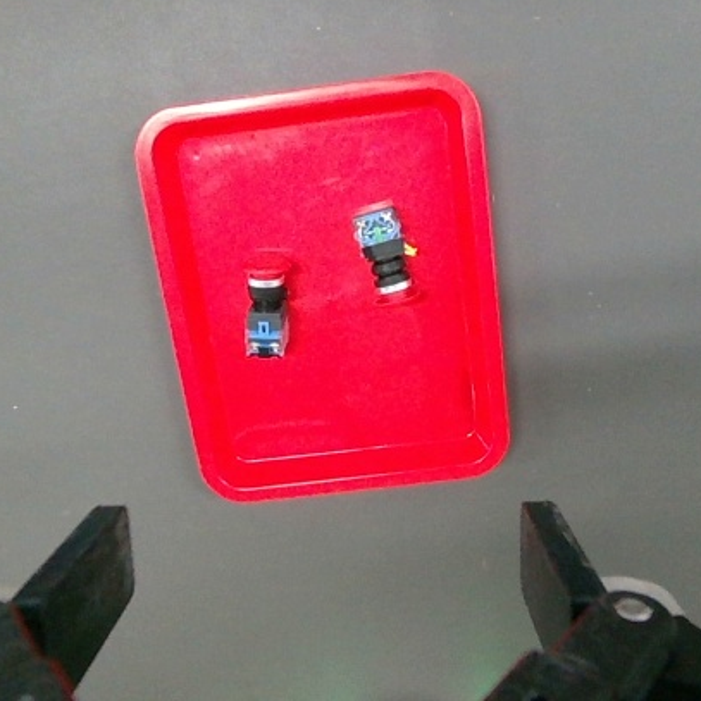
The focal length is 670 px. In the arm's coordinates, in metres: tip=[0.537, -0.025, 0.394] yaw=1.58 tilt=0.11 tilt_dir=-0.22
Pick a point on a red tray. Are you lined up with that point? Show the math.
Red tray: pixel (386, 391)
Where the gripper would land: (370, 275)
Error right in the picture: about 0.012 m
Error up in the picture: about -0.103 m
Picture right, in the arm's axes = (cos(yaw), sin(yaw)) = (cos(1.58), sin(1.58)) = (-0.009, 1.000)
Picture up, in the arm's axes = (-sin(yaw), cos(yaw)) = (-1.000, -0.009)
Move = error right * picture right + error up * picture up = 0.012 * (-0.009, 1.000) + (-0.103) * (-1.000, -0.009) = (0.103, 0.013) m
Goal = tip + move = (0.537, -0.025) + (0.103, 0.013) = (0.640, -0.012) m
Distance to move = sqrt(0.103^2 + 0.013^2) = 0.104 m
Lined up (within 0.02 m)? 0.104 >= 0.02, so no
